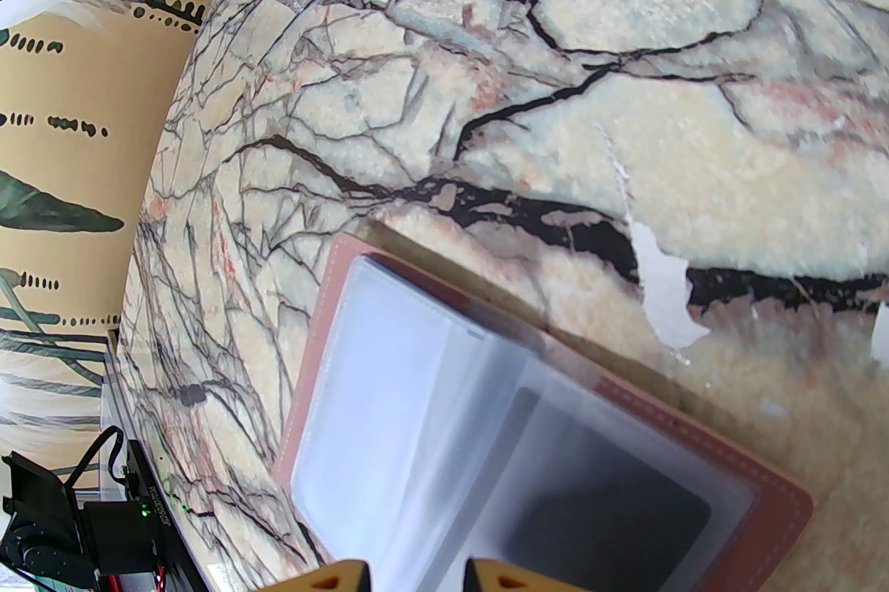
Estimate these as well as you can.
1. to get to the black credit card at x=605, y=512, which way does the gripper go and how far on each axis
Report lengths in cm.
3.5 right, 0.5 up and 0.0 forward
2. Camera view: the dusty-pink card holder at x=759, y=497 left or right of the gripper?
right
